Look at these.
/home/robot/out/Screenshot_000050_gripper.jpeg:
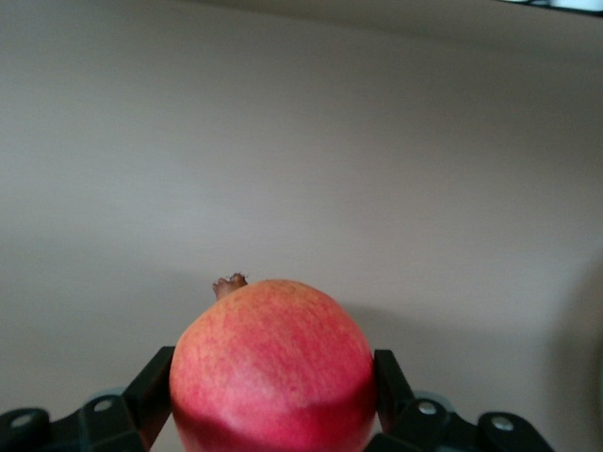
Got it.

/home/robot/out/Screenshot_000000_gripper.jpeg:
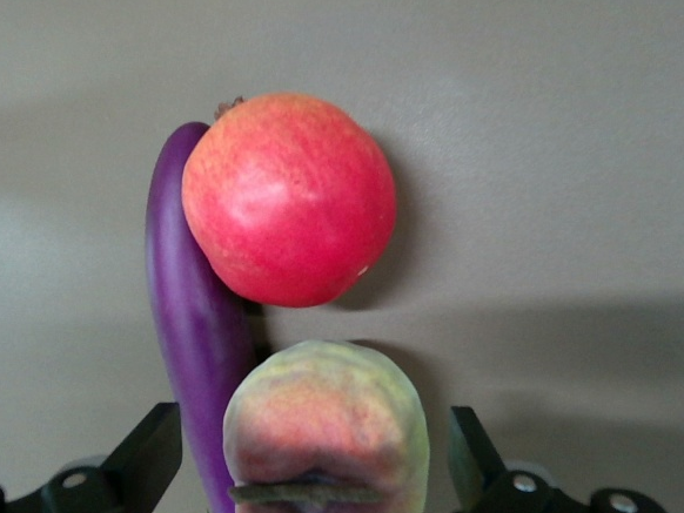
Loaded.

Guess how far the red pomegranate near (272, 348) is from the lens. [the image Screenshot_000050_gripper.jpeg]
About 117 mm.
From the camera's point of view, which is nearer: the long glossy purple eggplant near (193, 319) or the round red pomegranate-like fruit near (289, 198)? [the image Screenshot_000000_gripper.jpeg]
The round red pomegranate-like fruit is closer.
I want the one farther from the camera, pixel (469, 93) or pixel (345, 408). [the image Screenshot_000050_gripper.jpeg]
Pixel (469, 93) is more distant.
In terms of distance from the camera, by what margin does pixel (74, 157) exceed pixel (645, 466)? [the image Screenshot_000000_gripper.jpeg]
91 mm behind.
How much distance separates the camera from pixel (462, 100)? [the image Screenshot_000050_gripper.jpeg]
Depth: 264 mm.
